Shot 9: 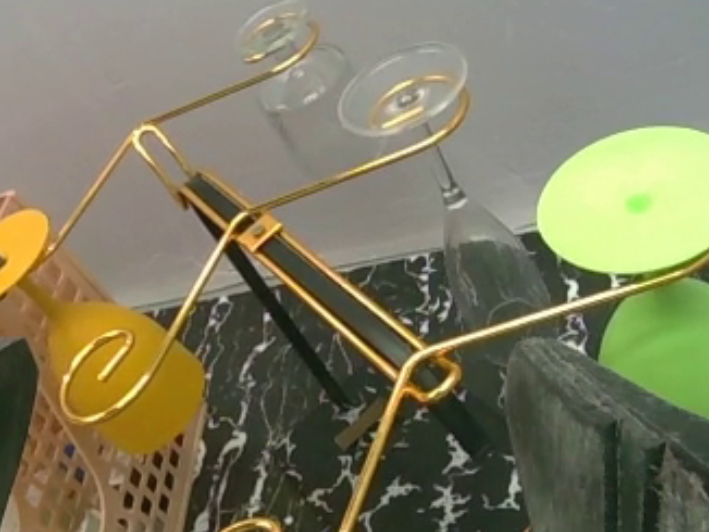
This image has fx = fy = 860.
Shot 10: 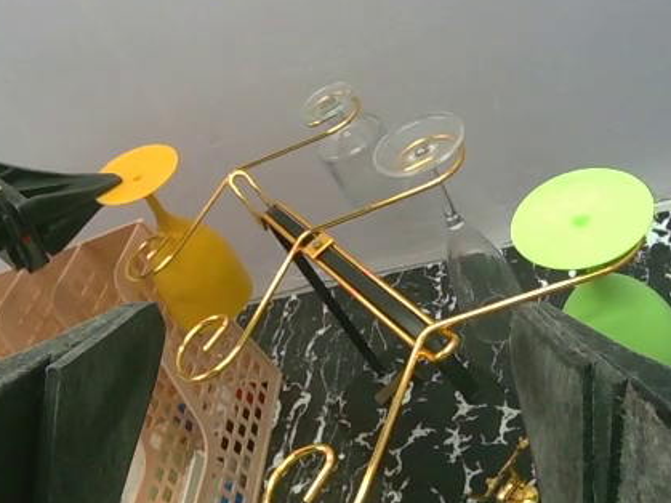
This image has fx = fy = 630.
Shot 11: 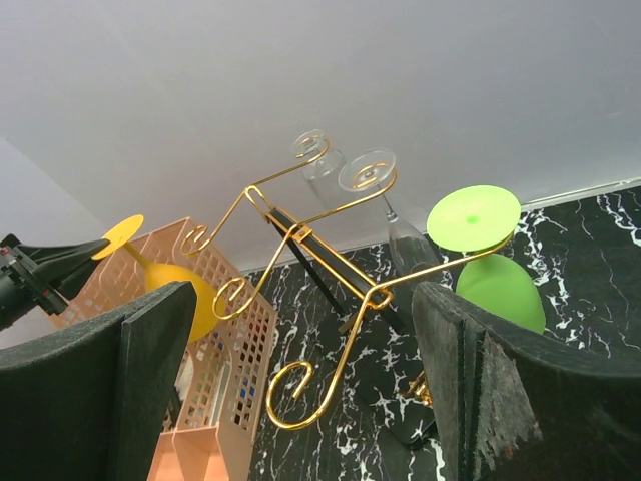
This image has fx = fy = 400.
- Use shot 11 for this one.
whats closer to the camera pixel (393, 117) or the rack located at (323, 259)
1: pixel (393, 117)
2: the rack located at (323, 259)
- 2: the rack located at (323, 259)
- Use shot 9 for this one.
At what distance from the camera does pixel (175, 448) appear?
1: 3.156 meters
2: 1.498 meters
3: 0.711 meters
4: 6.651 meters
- 3: 0.711 meters
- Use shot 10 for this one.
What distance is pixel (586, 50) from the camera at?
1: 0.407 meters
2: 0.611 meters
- 2: 0.611 meters
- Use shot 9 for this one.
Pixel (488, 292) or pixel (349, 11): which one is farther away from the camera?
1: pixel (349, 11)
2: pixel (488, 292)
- 1: pixel (349, 11)
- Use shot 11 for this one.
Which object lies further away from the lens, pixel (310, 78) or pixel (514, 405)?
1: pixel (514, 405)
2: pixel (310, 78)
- 2: pixel (310, 78)
